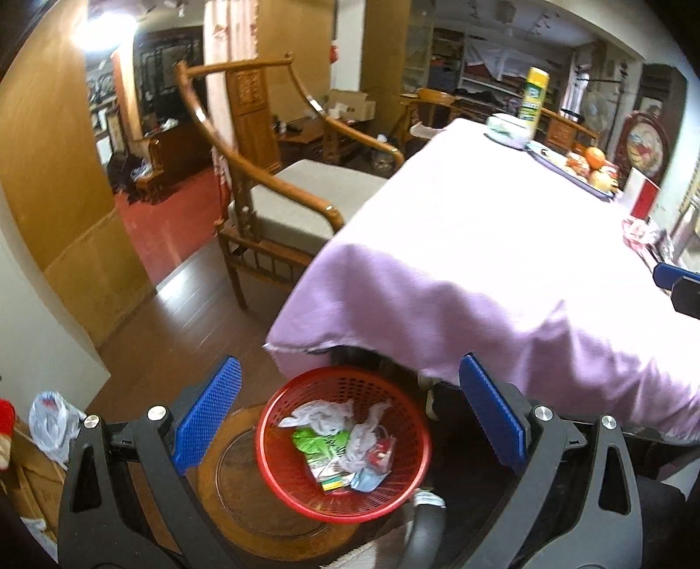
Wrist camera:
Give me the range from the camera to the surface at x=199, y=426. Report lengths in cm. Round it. 6
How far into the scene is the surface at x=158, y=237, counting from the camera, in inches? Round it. 57
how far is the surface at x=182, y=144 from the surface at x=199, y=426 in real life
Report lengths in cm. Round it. 291
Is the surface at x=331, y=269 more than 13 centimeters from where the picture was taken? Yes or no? yes
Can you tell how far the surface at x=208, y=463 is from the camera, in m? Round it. 0.33
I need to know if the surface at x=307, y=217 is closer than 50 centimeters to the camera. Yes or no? no
